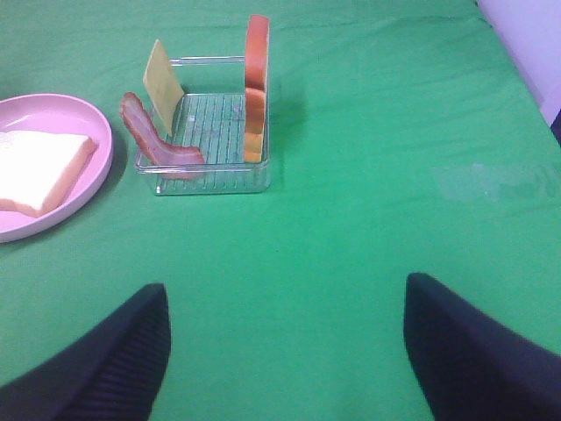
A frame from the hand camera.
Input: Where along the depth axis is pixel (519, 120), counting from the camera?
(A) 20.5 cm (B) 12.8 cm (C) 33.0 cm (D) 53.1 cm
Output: (D)
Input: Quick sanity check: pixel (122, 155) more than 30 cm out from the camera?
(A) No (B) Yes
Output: (B)
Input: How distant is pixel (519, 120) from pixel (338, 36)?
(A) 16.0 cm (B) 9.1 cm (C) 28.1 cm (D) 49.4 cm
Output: (C)
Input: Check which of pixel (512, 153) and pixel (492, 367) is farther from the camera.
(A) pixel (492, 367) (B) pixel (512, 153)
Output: (B)
